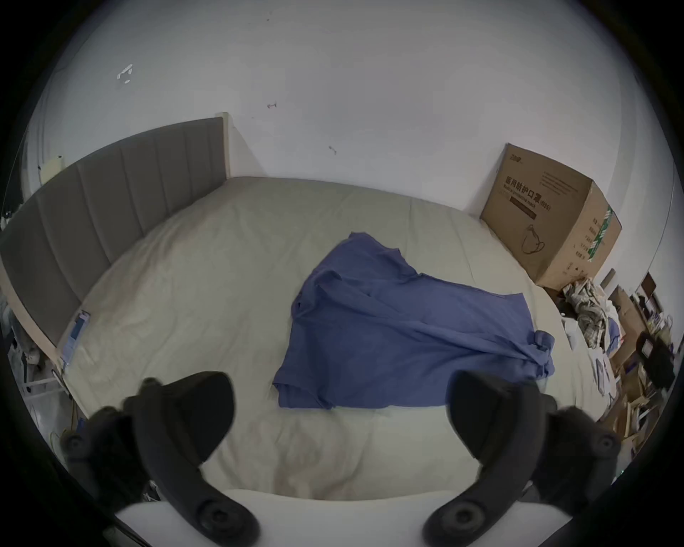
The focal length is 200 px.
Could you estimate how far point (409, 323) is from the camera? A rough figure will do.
36 cm
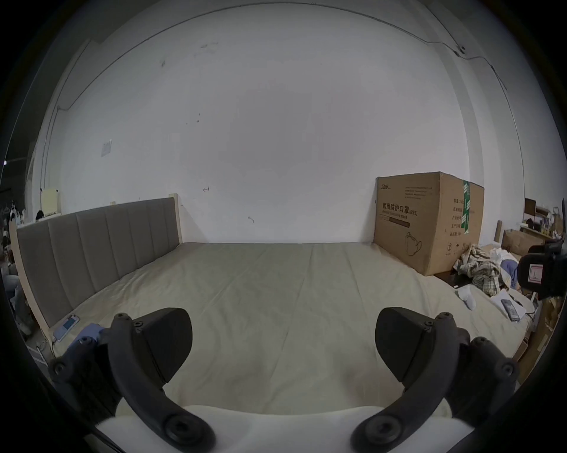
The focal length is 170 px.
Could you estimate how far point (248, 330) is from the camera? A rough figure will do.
39 cm
